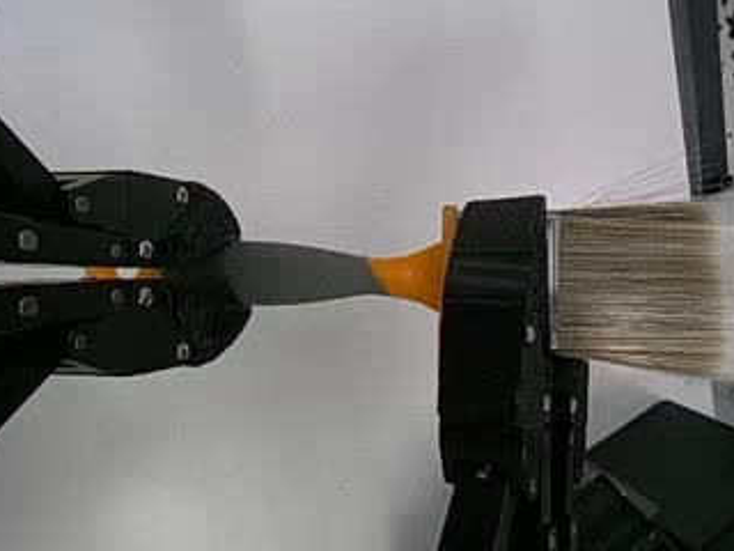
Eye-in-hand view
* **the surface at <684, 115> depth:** 1.402 meters
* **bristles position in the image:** <652, 288>
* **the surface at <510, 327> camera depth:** 0.145 meters
